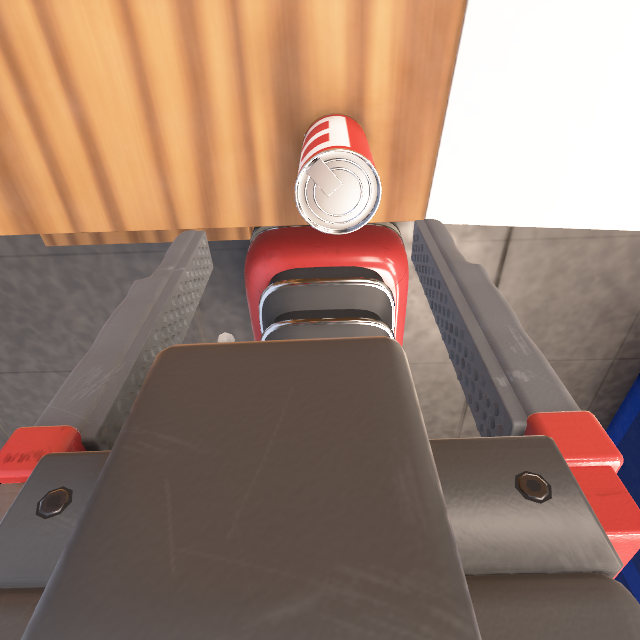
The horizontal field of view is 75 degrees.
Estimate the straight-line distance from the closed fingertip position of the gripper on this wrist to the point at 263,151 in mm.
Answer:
263

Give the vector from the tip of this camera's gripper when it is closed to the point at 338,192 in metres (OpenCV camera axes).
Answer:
(0.017, -0.061, 0.129)

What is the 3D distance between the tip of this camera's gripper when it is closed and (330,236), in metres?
0.924

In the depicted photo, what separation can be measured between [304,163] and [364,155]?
0.042 m

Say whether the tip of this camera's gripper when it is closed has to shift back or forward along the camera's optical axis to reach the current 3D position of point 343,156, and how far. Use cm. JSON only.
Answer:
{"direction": "forward", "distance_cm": 11.4}

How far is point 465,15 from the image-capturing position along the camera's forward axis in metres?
0.323

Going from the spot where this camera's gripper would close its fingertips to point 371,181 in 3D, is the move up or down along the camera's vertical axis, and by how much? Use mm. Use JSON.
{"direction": "up", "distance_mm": 67}

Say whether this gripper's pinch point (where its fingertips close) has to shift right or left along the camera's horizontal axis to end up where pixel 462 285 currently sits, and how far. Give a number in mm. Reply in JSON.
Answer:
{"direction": "right", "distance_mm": 45}

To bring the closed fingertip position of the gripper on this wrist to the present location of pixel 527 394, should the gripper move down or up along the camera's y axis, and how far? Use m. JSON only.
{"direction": "down", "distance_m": 0.045}

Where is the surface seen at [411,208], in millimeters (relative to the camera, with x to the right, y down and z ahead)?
(93, -114, 422)

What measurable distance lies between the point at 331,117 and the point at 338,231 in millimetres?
117

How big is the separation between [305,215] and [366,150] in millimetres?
66

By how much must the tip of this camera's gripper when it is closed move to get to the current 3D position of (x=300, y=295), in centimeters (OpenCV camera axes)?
(-4.5, -3.1, 86.7)

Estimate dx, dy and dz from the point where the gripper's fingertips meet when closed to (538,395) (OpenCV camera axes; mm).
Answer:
(48, 46, -83)

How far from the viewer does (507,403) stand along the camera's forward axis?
3.28 inches

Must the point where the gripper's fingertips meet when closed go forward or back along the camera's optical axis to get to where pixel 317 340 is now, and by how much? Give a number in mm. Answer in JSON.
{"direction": "back", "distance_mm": 114}

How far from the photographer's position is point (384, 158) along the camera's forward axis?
1.288 ft

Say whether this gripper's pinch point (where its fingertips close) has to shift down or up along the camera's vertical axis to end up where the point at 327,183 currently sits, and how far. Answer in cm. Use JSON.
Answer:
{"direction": "up", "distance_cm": 6.5}

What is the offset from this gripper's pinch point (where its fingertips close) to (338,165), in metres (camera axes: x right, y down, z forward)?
(0.017, -0.076, 0.118)

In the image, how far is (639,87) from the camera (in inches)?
13.79
